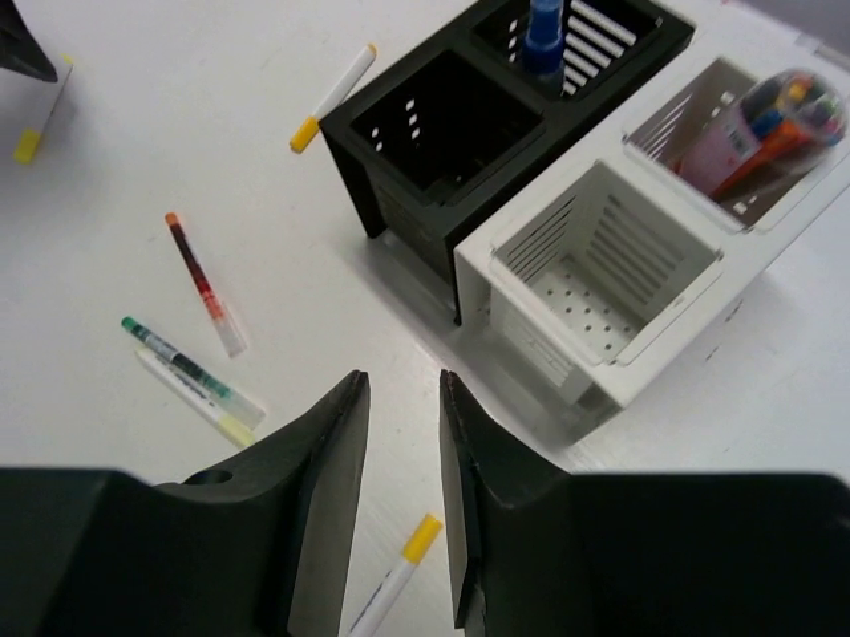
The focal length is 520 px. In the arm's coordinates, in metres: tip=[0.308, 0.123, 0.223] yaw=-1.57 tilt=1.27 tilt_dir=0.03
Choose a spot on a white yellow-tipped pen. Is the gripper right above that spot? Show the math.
White yellow-tipped pen: at (302, 138)
Spot straight below the gripper: (449, 469)
Error right in the image ≈ -0.122 m
Error up in the image ≈ 0.274 m
Image right, in the arm's axes = (cos(yaw), sin(yaw)) = (cos(-1.57), sin(-1.57)) = (0.001, -1.000)
Image up, in the arm's axes = (-sin(yaw), cos(yaw)) = (1.000, 0.001)
Move = error right × image right + error up × image up = -0.122 × (0.001, -1.000) + 0.274 × (1.000, 0.001) = (0.274, 0.122) m
New position = tip + move = (0.308, 0.123) + (0.274, 0.122) = (0.582, 0.245) m
Length of the move = √(0.274² + 0.122²) = 0.300 m
Lined up (within 0.02 m)? 0.300 ≥ 0.02, so no
